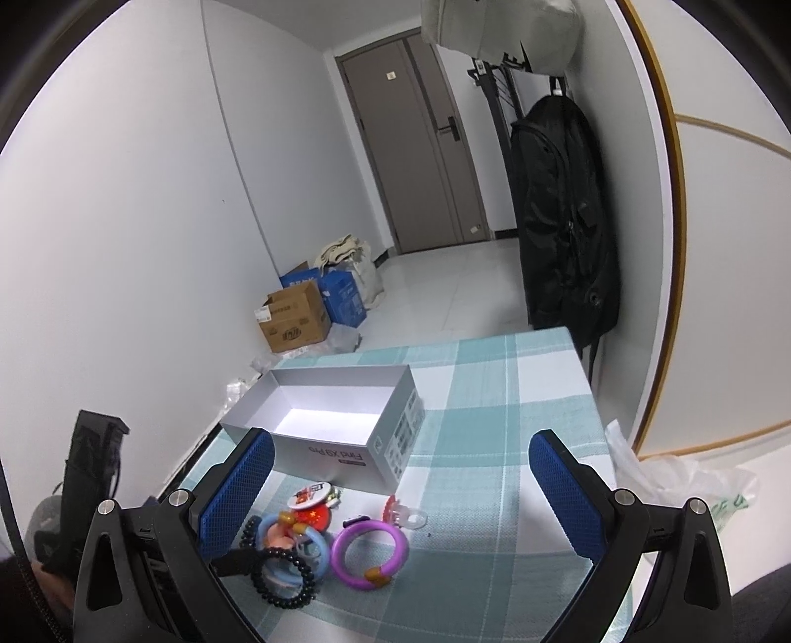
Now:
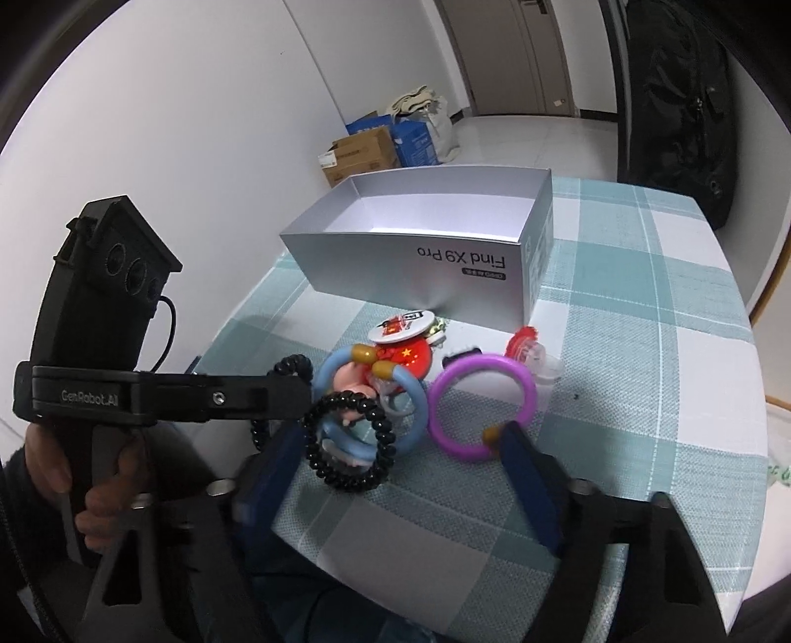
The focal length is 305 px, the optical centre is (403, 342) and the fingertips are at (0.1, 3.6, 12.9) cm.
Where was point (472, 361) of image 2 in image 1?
[356, 526]
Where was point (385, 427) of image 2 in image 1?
[306, 570]
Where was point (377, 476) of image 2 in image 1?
[304, 600]
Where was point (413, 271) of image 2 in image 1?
[311, 457]
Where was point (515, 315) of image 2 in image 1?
[382, 484]
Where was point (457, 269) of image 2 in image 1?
[335, 460]
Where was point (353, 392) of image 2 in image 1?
[281, 548]
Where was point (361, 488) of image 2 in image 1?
[293, 606]
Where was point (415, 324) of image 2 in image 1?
[316, 495]
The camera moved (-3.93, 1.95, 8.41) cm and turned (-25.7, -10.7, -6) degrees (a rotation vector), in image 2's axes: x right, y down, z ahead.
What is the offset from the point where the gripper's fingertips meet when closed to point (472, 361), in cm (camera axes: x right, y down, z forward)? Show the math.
Same point in image 1: (356, 526)
Lens distortion: too large to triangulate
Depth by eye ≈ 15.3 cm
Right of the camera = (x - centre x) · depth / focal length = (472 - 403) · 15.3 / 305 = 3.5 cm
Down from the camera = (y - centre y) · depth / focal length = (361 - 342) · 15.3 / 305 = 1.0 cm
Offset = (right, down, depth) - fingertips = (3.5, 1.0, 15.3) - (0.1, 3.6, 12.9) = (3.4, -2.6, 2.4) cm
Is that point where the fingertips would close? no
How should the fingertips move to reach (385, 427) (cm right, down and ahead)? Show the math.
Same point in image 1: (306, 570)
Lens distortion: too large to triangulate
Depth by eye ≈ 12.8 cm
Right of the camera = (x - centre x) · depth / focal length = (385 - 403) · 12.8 / 305 = -0.8 cm
Down from the camera = (y - centre y) · depth / focal length = (427 - 342) · 12.8 / 305 = 3.6 cm
Offset = (right, down, depth) - fingertips = (-0.8, 3.6, 12.8) - (0.1, 3.6, 12.9) = (-0.9, 0.0, -0.1) cm
Is that point where the fingertips would close? yes
